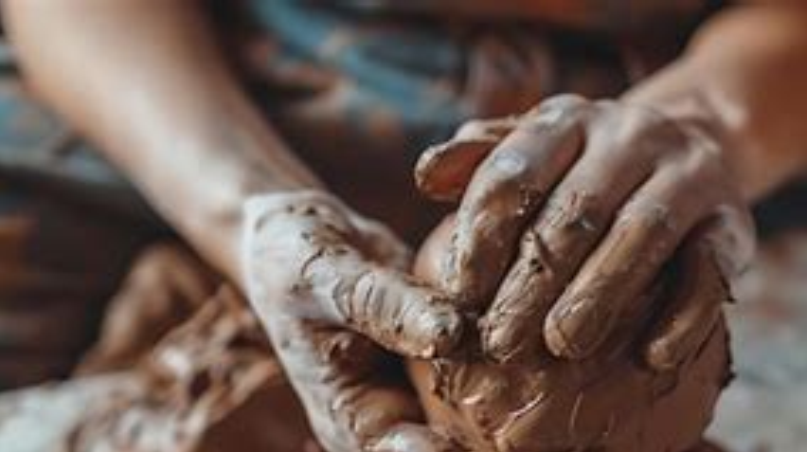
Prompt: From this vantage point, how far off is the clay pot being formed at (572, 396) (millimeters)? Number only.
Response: 809

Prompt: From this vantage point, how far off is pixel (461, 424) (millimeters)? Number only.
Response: 831

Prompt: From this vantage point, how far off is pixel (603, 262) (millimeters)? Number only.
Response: 809

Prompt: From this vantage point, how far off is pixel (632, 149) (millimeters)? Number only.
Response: 863

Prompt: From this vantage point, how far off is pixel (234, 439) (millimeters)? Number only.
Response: 969

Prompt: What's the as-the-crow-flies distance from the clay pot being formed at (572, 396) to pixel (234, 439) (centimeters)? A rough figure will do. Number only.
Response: 20

